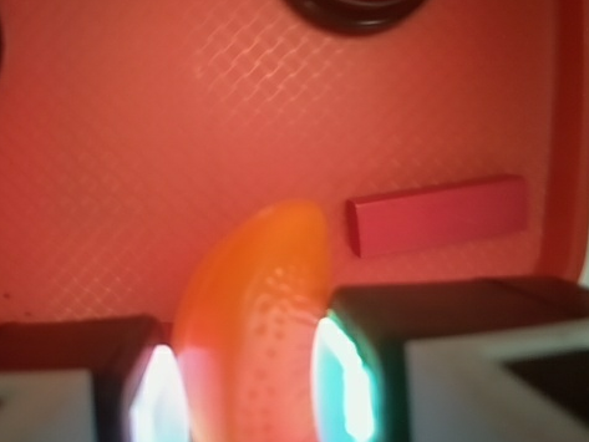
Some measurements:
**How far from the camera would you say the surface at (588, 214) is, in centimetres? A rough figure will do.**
about 22 cm

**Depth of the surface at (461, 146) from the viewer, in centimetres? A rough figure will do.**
about 22 cm

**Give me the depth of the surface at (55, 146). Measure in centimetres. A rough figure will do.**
about 19 cm

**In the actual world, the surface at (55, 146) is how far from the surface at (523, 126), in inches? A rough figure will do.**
about 10 in

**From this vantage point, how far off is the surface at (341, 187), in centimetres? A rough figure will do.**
about 21 cm

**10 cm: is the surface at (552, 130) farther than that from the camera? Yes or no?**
yes

